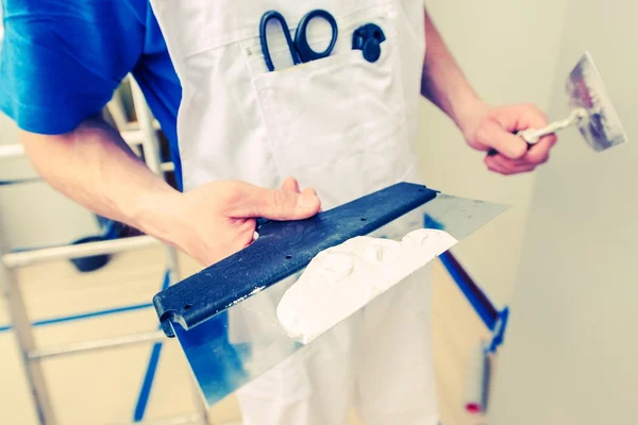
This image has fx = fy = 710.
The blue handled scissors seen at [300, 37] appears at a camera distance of 779 mm.
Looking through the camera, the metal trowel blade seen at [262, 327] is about 692 mm away.
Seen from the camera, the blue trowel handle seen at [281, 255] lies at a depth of 697 mm.
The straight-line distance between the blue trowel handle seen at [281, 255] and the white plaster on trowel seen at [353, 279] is 75 mm.
